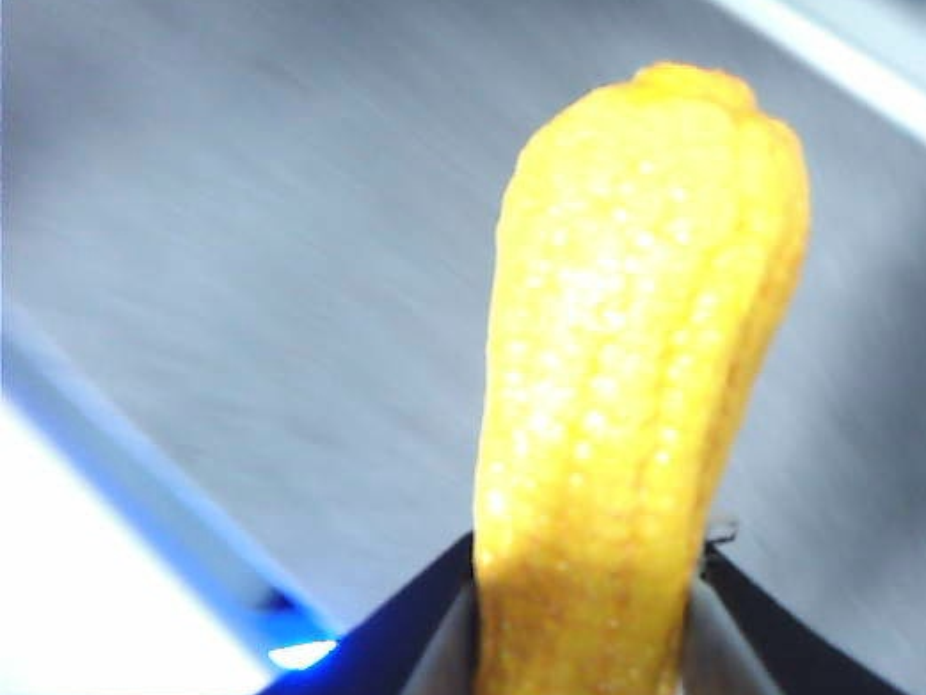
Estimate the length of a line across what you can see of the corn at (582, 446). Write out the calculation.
True size ≈ 3.1 cm
Endpoints: (480, 437), (726, 459)
Apparent size = √((726 − 480)² + (459 − 437)²) = 247 px
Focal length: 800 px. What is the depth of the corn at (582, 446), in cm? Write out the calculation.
Depth = focal length × true size / apparent size = 800 × 3.1 / 247 = 10.0 cm
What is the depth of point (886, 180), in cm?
28.1
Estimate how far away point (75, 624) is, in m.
0.317
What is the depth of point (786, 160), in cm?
9.3
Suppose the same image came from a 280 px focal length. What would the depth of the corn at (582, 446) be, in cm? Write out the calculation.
Depth = focal length × true size / apparent size = 280 × 3.1 / 247 = 3.5 cm
